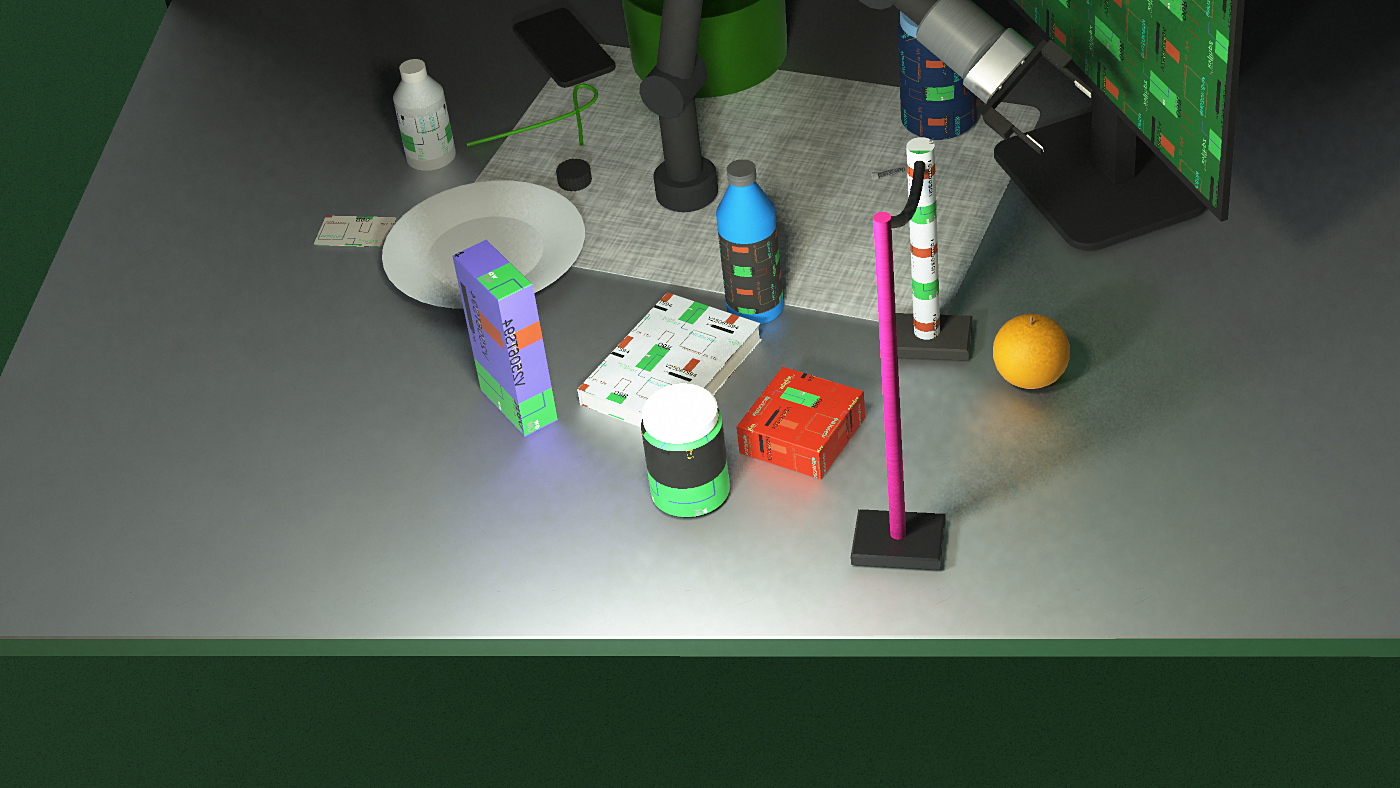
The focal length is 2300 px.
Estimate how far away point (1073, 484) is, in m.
2.243
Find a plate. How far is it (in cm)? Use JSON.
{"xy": [474, 217], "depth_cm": 264.2}
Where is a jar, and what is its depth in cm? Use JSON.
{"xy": [685, 450], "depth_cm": 219.1}
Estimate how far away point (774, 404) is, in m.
2.312
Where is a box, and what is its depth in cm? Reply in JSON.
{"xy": [801, 422], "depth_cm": 228.9}
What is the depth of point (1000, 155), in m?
2.627
